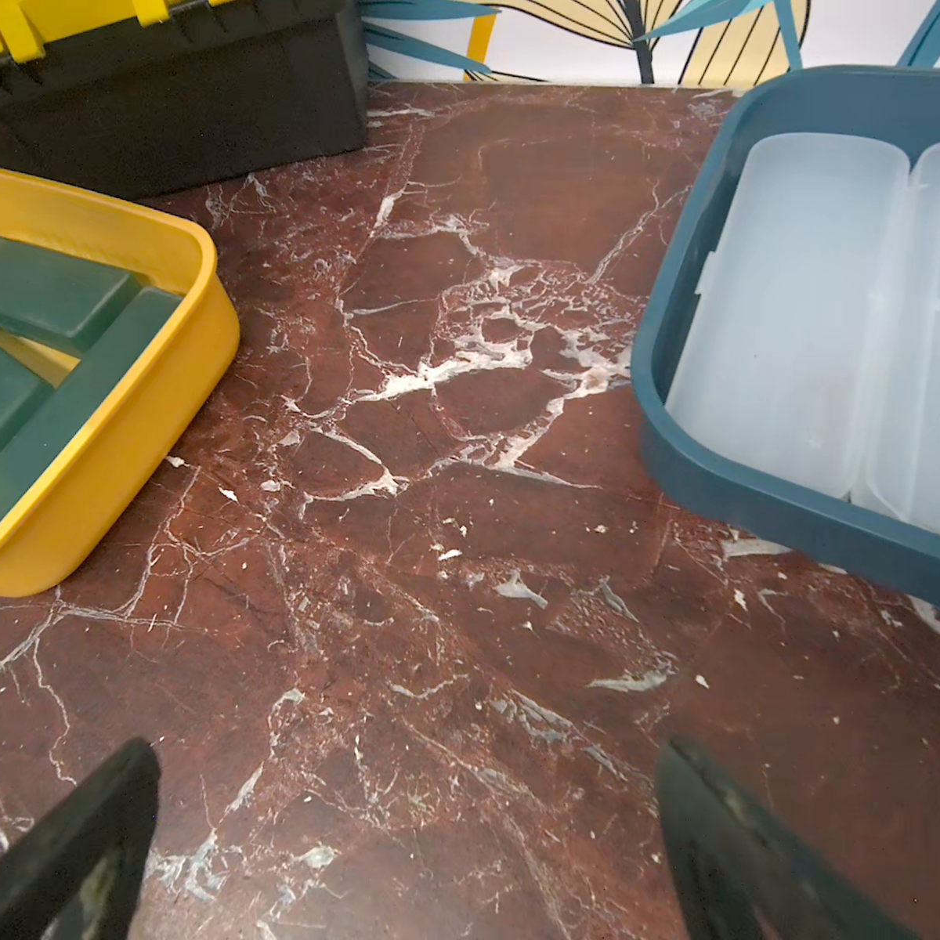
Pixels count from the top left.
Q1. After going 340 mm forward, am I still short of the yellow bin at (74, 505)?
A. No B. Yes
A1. A

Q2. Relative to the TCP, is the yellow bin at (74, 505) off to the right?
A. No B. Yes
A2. A

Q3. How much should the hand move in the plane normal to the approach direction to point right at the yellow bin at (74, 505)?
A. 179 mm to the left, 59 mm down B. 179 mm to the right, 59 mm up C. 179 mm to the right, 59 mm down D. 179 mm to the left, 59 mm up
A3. A

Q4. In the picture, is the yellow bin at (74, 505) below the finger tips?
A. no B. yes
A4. A

